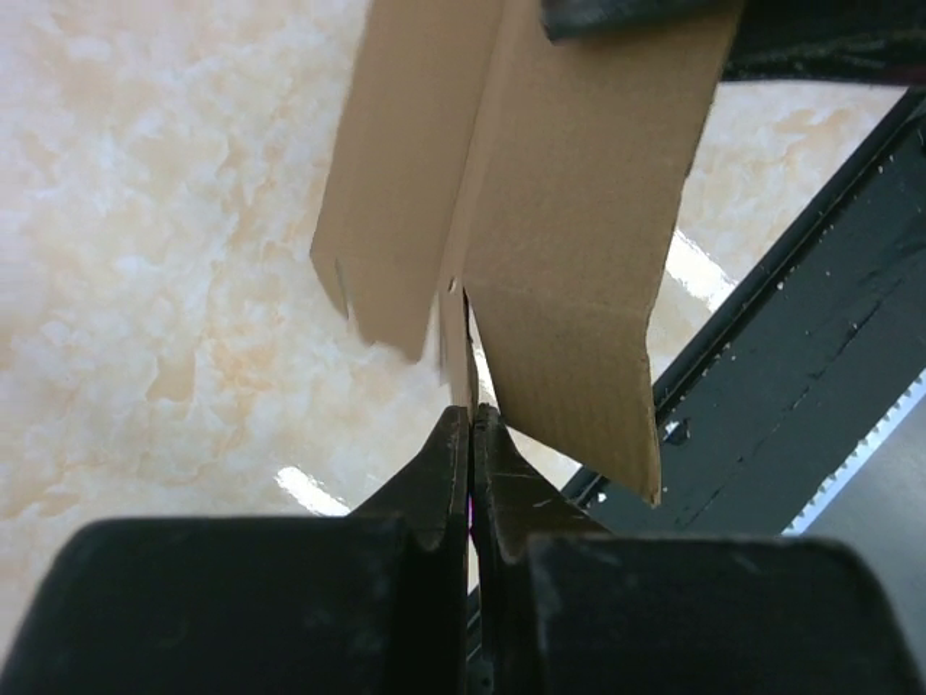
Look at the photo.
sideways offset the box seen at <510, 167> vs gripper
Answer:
Approximately 0.7 centimeters to the right.
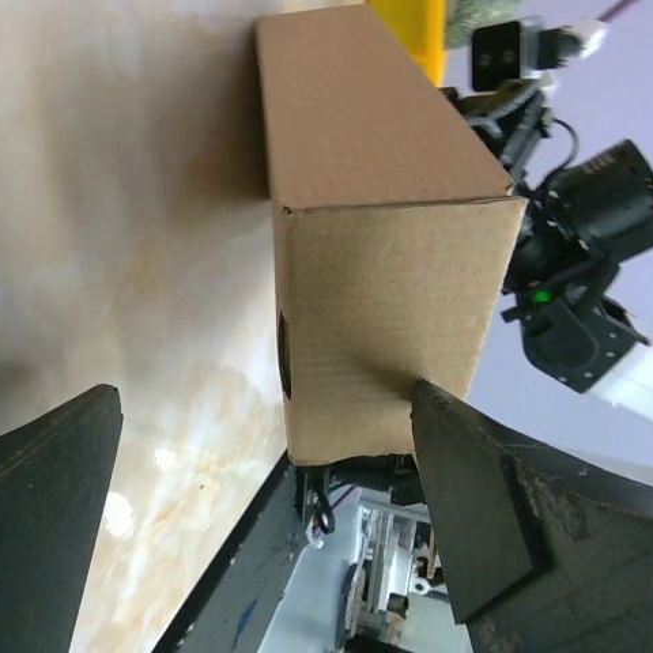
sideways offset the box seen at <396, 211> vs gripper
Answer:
Approximately 2.8 centimeters to the right.
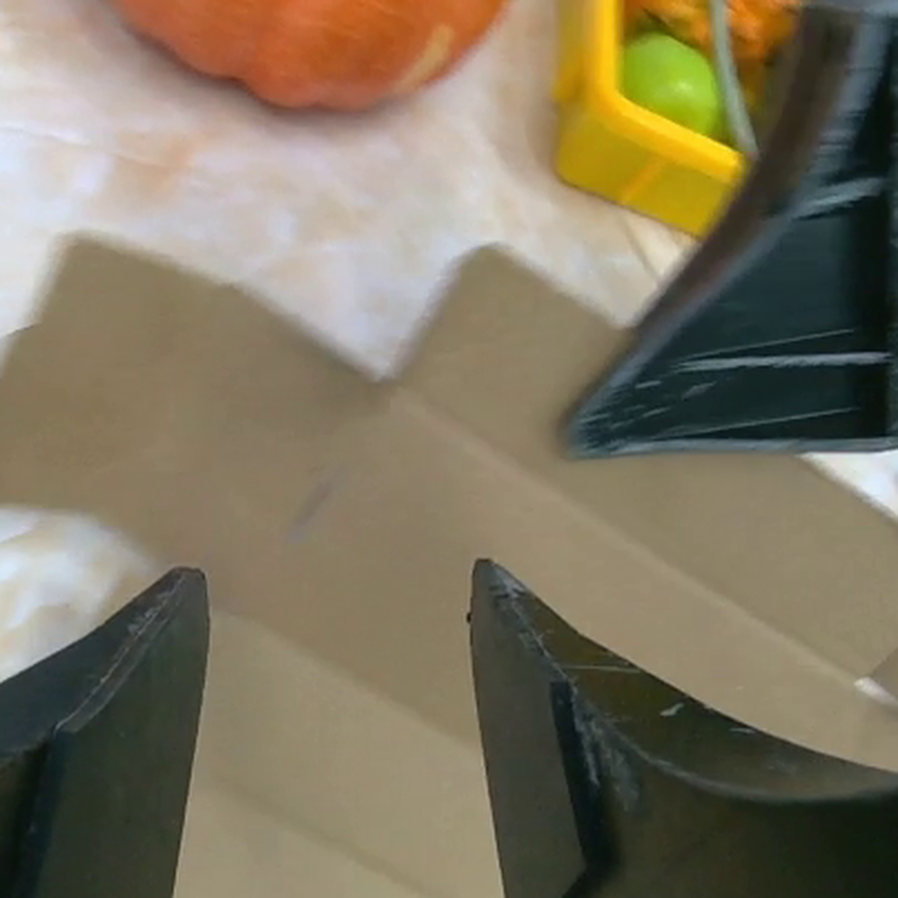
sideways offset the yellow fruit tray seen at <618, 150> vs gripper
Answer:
Approximately 14.1 centimeters to the right.
